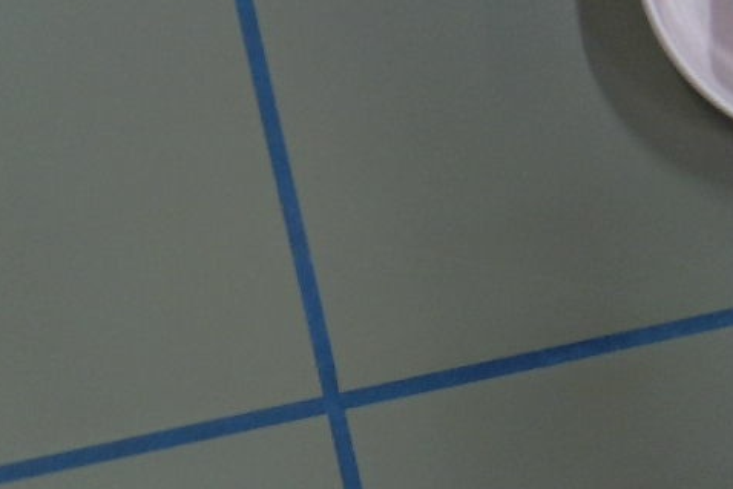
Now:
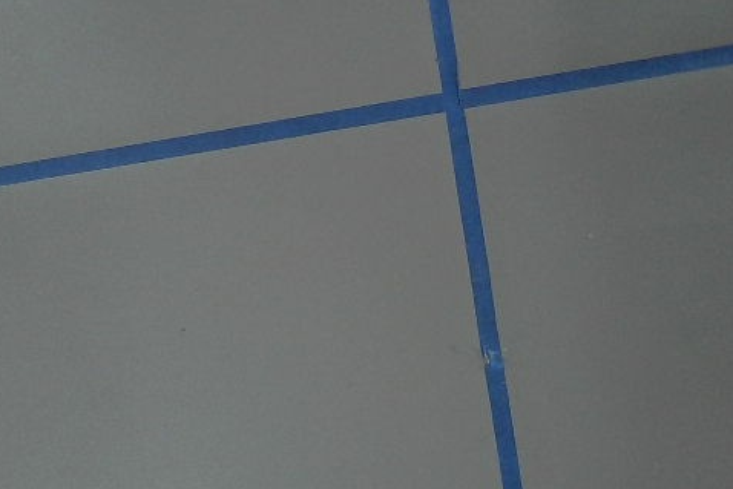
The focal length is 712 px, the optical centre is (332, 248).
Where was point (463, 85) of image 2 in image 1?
[342, 388]
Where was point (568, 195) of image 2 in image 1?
[446, 487]
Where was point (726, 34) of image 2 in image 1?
[578, 331]
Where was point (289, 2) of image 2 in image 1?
[171, 316]
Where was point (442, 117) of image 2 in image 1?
[324, 418]
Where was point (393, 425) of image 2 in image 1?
out of view
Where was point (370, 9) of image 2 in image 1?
[250, 320]
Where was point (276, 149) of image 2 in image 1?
[164, 458]
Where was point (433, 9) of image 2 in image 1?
[310, 318]
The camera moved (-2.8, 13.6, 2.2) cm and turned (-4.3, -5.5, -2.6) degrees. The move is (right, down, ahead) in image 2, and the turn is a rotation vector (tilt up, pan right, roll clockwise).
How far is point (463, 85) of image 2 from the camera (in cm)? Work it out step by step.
In image 1: (342, 388)
Lens distortion: small
With the camera's turn undone = (342, 388) rotated by (4.3, 5.5, 2.6) degrees = (405, 336)
Parallax in y = 336 - 85 = 251 px
Pixels from centre = 336 - 248 = 88 px
Depth = (focal length * move down - pixels from centre * move ahead) / parallax = (712 * 13.6 - 88 * 2.2) / 251 = (9683.2 - 193.6) / 251 = 9489.6 / 251 = 37.8 cm
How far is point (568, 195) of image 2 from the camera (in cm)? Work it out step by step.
In image 1: (446, 487)
Lens distortion: small
With the camera's turn undone = (446, 487) rotated by (4.3, 5.5, 2.6) degrees = (504, 439)
Parallax in y = 439 - 195 = 244 px
Pixels from centre = 439 - 248 = 191 px
Depth = (focal length * move down - pixels from centre * move ahead) / parallax = (712 * 13.6 - 191 * 2.2) / 244 = (9683.2 - 420.2) / 244 = 9263 / 244 = 38.0 cm
